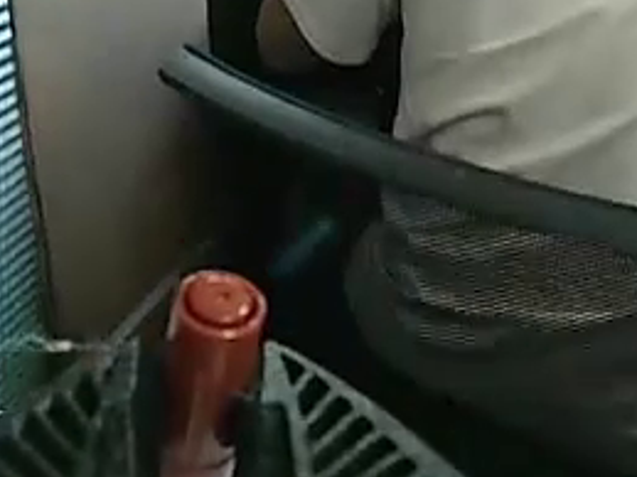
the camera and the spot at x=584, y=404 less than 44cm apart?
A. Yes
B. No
B
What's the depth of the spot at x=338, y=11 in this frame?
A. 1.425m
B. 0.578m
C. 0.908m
C
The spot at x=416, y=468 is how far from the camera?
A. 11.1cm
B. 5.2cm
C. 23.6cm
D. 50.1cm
A
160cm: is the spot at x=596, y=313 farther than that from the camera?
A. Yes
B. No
B
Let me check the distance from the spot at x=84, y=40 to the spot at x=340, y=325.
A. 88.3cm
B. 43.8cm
B
